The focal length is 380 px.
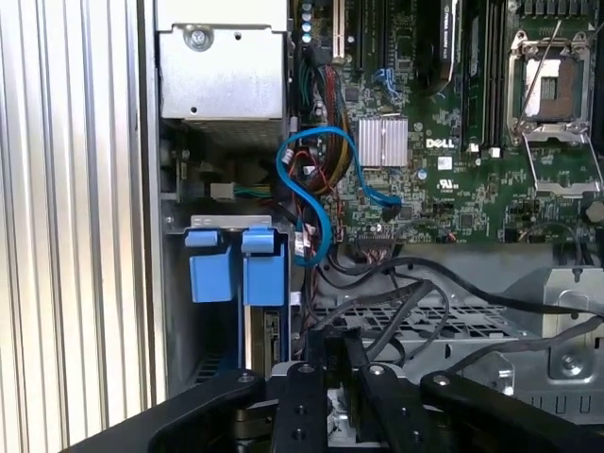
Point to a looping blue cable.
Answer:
(324, 223)

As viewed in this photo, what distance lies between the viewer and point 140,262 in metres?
0.364

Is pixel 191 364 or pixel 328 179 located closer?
pixel 191 364

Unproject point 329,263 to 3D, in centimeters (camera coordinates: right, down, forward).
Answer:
(2.7, 3.0, 35.6)

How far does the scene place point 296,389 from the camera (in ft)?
0.312

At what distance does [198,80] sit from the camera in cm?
19.1

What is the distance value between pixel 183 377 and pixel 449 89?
32.5 cm

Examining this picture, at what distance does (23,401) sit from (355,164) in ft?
1.311

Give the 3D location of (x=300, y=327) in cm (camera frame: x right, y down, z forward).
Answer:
(0.0, 6.7, 26.3)

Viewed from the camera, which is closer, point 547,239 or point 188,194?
point 188,194

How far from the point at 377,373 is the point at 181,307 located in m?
0.166

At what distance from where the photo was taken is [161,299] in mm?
202

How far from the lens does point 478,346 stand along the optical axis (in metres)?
0.275

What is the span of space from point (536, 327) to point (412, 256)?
0.386ft

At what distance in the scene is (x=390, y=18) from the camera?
0.331 m

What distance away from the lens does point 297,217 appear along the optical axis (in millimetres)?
299

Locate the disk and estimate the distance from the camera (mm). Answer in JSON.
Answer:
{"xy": [272, 331], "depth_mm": 208}

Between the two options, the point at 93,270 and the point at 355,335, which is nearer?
the point at 355,335

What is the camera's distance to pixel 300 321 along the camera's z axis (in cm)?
26.5
